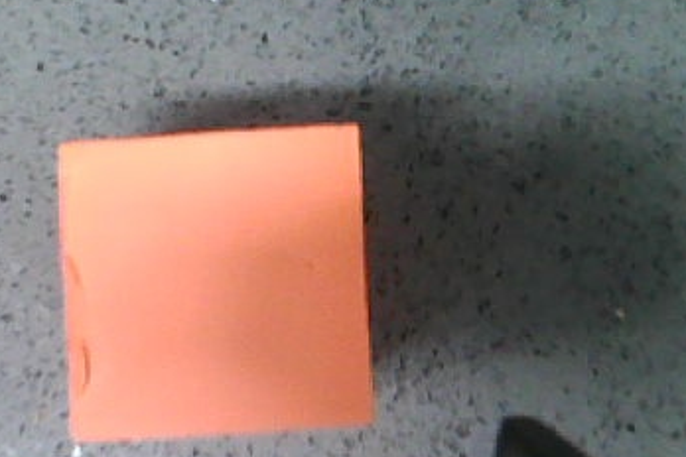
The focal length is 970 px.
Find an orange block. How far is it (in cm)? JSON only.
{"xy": [215, 249], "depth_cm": 19.4}
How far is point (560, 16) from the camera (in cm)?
25.2
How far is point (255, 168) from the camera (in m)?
0.194
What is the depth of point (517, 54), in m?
0.252
